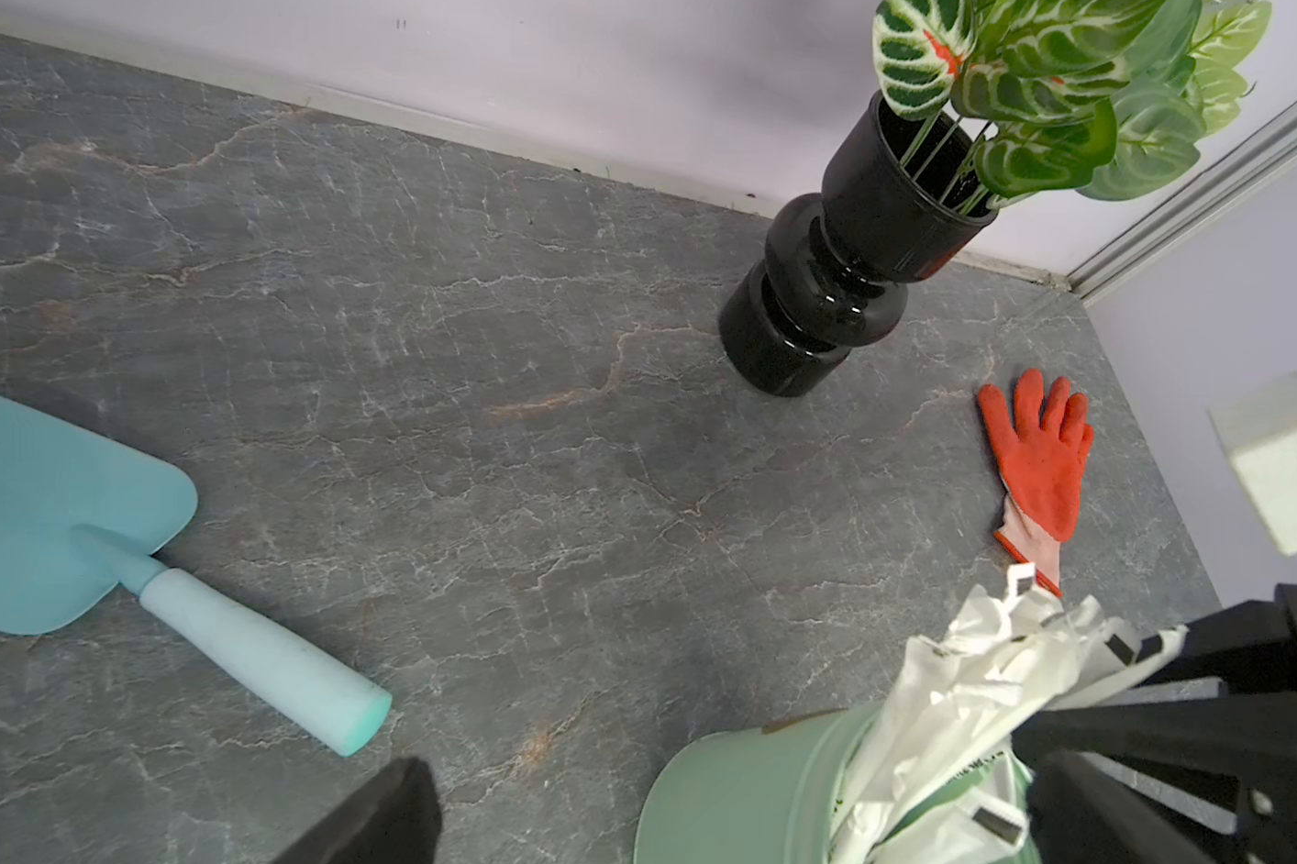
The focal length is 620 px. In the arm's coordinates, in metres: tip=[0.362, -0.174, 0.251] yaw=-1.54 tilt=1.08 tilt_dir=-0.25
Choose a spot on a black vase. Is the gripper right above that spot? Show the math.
Black vase: pixel (864, 237)
Spot straight below the gripper: (478, 824)
Error right in the image ~ 0.127 m
Error up in the image ~ 0.257 m
Image right, in the arm's axes = (cos(yaw), sin(yaw)) = (cos(-1.54), sin(-1.54)) = (0.031, -1.000)
Image up, in the arm's axes = (-sin(yaw), cos(yaw)) = (1.000, 0.031)
Move = error right * image right + error up * image up = 0.127 * (0.031, -1.000) + 0.257 * (1.000, 0.031) = (0.261, -0.119) m
New position = tip + move = (0.362, -0.174) + (0.261, -0.119) = (0.623, -0.293) m
Length of the move = sqrt(0.261**2 + (-0.119)**2) = 0.287 m
Lined up (within 0.02 m)? 0.287 >= 0.02, so no
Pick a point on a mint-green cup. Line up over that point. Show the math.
Mint-green cup: pixel (736, 814)
Spot straight below the gripper: (478, 824)
Error right in the image ~ 0.075 m
Error up in the image ~ 0.003 m
Image right, in the arm's axes = (cos(yaw), sin(yaw)) = (cos(-1.54), sin(-1.54)) = (0.031, -1.000)
Image up, in the arm's axes = (-sin(yaw), cos(yaw)) = (1.000, 0.031)
Move = error right * image right + error up * image up = 0.075 * (0.031, -1.000) + 0.003 * (1.000, 0.031) = (0.005, -0.075) m
New position = tip + move = (0.362, -0.174) + (0.005, -0.075) = (0.367, -0.249) m
Length of the move = sqrt(0.005**2 + (-0.075)**2) = 0.075 m
Already lined up (within 0.02 m)? 0.075 >= 0.02, so no
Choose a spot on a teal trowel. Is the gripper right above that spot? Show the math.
Teal trowel: pixel (45, 512)
Spot straight below the gripper: (478, 824)
Error right in the image ~ -0.184 m
Error up in the image ~ 0.098 m
Image right, in the arm's axes = (cos(yaw), sin(yaw)) = (cos(-1.54), sin(-1.54)) = (0.031, -1.000)
Image up, in the arm's axes = (-sin(yaw), cos(yaw)) = (1.000, 0.031)
Move = error right * image right + error up * image up = -0.184 * (0.031, -1.000) + 0.098 * (1.000, 0.031) = (0.092, 0.187) m
New position = tip + move = (0.362, -0.174) + (0.092, 0.187) = (0.454, 0.013) m
Length of the move = sqrt(0.092**2 + 0.187**2) = 0.208 m
Lined up (within 0.02 m)? 0.208 >= 0.02, so no
